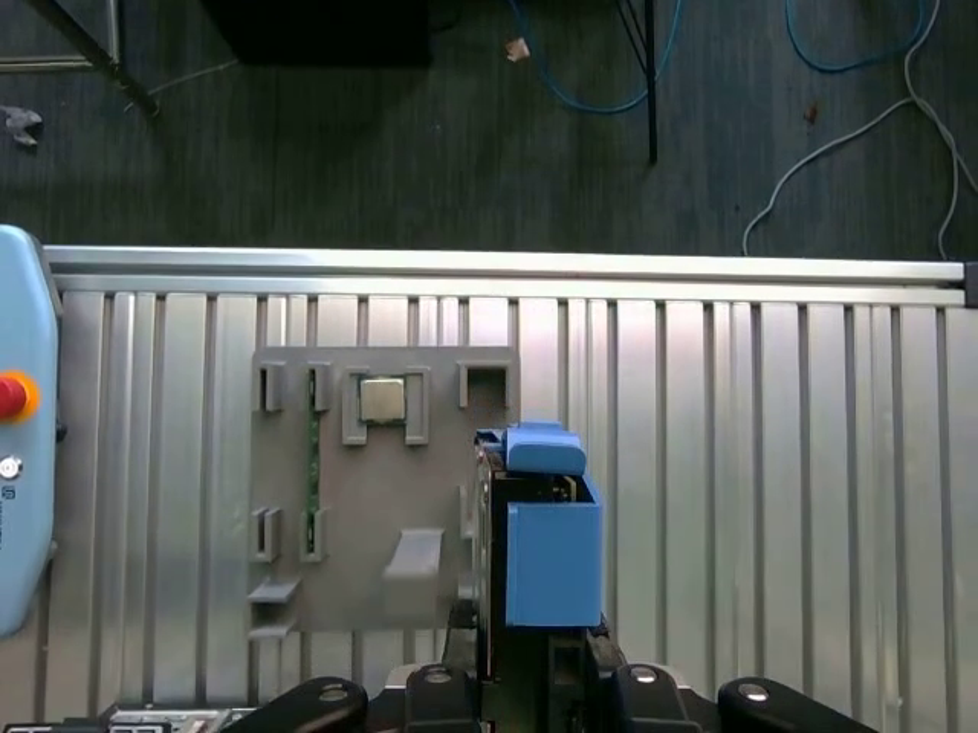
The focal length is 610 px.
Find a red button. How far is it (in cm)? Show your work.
Pixel: (11, 390)
Opposite edges: (13, 377), (13, 417)
Apparent span = 417 - 377 = 40 px
Actual span ≈ 2.7 cm
Depth = focal length × actual span / apparent span = 610 × 2.7 / 40 = 41.2 cm
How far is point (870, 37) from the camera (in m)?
1.365
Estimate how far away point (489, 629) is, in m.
0.129
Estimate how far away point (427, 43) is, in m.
1.255
